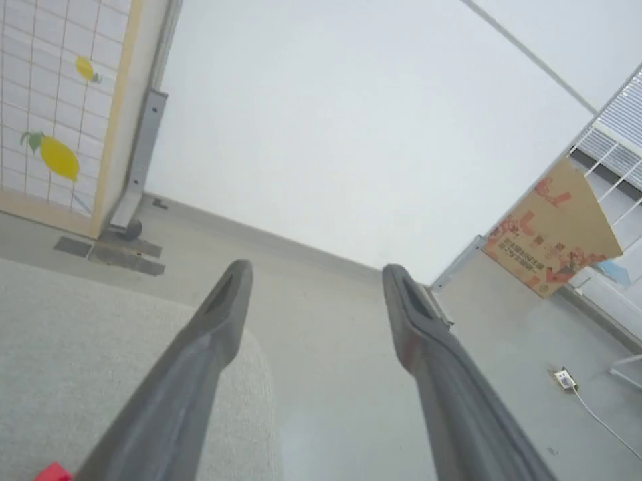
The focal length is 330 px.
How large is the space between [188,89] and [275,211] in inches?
17.33

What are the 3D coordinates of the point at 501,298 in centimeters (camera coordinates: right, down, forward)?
(100.5, 32.7, 189.5)

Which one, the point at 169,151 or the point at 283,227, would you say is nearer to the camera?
the point at 169,151

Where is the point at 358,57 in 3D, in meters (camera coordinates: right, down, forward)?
(0.095, -0.473, 0.850)

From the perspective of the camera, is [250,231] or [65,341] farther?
[250,231]

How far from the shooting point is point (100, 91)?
62.6cm

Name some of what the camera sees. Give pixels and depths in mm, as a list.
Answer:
- cardboard box (550, 234): 1986 mm

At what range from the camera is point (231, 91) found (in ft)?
2.775

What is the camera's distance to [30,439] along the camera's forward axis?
217 mm

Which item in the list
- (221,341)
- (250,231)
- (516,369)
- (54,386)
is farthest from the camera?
(516,369)

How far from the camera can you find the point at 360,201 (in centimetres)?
112.3

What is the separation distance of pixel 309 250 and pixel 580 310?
7.560 feet

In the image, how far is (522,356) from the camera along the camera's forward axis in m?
1.545

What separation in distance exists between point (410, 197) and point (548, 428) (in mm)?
1001

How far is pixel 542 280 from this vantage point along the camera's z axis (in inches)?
84.46

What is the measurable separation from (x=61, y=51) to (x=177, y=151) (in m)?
0.366

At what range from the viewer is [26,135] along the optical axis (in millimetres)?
649

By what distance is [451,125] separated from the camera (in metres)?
1.012
